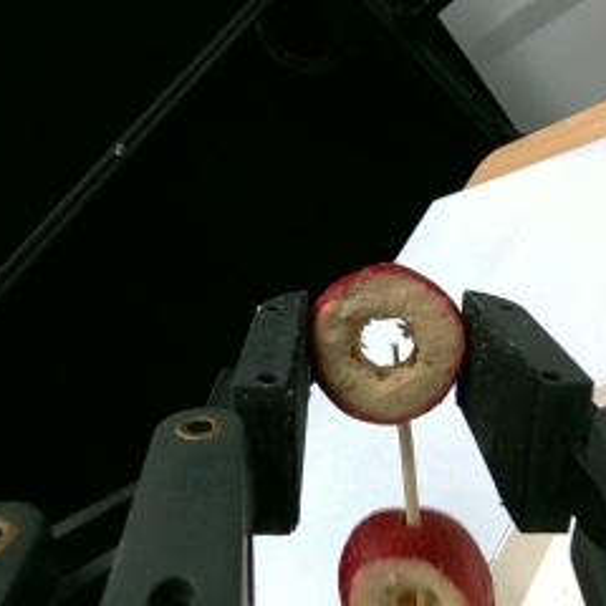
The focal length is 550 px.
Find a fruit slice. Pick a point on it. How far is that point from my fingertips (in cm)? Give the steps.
Where the fingertips would meet: pixel (380, 334), depth: about 11.2 cm
Fruit slice: pixel (385, 395), depth: about 8.4 cm
Forward = object depth - fingertip depth = 8.4 - 11.2 = -2.8 cm
Right of the fingertips: about -0.2 cm
Down from the fingertips: about 0.8 cm
Distance = sqrt(forward^2 + right^2 + down^2) = sqrt((-2.8)^2 + (-0.2)^2 + 0.8^2) = 2.9 cm
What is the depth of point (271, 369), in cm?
7.4
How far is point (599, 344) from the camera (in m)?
0.287
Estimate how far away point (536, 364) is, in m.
0.072
